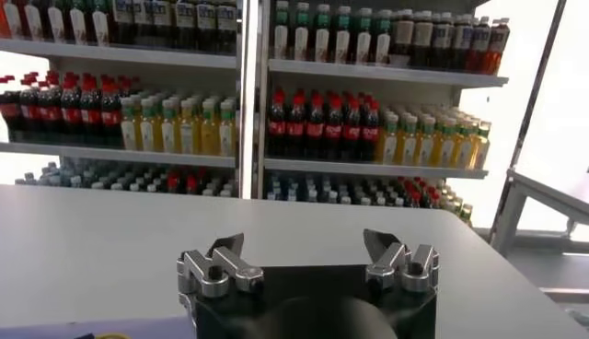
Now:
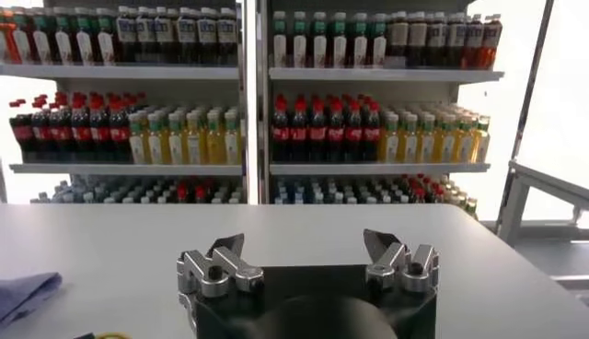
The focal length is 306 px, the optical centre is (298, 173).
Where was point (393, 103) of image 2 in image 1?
[394, 103]
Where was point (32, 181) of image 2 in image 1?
[19, 161]
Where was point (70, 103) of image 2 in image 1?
[61, 83]
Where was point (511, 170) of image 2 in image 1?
[508, 179]
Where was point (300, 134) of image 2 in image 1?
[297, 128]
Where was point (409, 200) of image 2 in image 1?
[404, 203]
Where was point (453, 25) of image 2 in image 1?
[459, 26]
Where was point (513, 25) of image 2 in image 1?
[521, 29]
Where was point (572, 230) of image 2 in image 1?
[565, 242]
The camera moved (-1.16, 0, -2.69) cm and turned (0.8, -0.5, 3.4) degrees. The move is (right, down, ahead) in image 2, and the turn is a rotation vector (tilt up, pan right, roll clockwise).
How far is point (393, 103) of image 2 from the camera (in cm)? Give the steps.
Match in image 1: (394, 103)
Lens distortion: small
With the camera's turn undone = (394, 103) rotated by (-0.8, 0.5, -3.4) degrees = (392, 102)
Parallax in x = 392 - 393 = -1 px, too small to triangulate
Depth by eye ≈ 146.2 cm
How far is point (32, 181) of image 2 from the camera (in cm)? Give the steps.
Match in image 1: (19, 161)
Lens distortion: small
With the camera's turn undone = (19, 161) rotated by (-0.8, 0.5, -3.4) degrees = (24, 182)
Parallax in x = 24 - 32 = -8 px, too small to triangulate
Depth by eye ≈ 185.1 cm
